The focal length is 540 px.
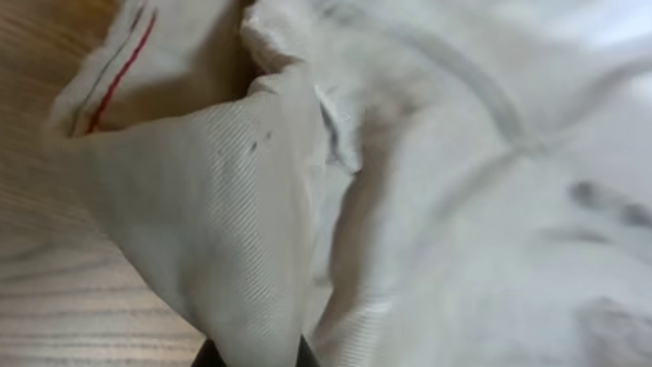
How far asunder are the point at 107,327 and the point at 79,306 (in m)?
0.021

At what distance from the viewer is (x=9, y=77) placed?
0.251 m

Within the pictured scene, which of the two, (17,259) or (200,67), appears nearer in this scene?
(200,67)

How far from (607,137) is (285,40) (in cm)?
19.7

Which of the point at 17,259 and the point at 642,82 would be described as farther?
the point at 642,82

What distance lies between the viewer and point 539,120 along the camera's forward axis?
302mm

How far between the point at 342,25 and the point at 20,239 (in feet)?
0.657

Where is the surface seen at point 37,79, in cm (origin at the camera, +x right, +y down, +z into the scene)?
(-14.6, -5.3, 25.6)

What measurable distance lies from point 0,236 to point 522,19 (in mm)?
296

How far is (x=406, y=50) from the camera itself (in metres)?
0.269

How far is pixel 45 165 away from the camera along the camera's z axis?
268mm

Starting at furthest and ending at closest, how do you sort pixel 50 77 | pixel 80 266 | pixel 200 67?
pixel 80 266, pixel 50 77, pixel 200 67

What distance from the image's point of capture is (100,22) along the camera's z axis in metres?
0.261

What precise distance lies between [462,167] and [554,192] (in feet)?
0.208

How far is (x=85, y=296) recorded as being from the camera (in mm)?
293

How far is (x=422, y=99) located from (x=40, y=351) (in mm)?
249

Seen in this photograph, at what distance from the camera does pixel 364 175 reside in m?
0.266

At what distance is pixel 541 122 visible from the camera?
0.303m

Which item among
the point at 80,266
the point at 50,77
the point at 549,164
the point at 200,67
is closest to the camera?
the point at 200,67

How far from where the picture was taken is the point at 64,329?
0.961 ft

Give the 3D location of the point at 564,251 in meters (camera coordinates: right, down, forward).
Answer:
(0.132, 0.037, 0.322)

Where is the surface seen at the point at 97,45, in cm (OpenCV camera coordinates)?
(-11.7, -7.1, 26.3)

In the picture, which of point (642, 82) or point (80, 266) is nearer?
point (80, 266)
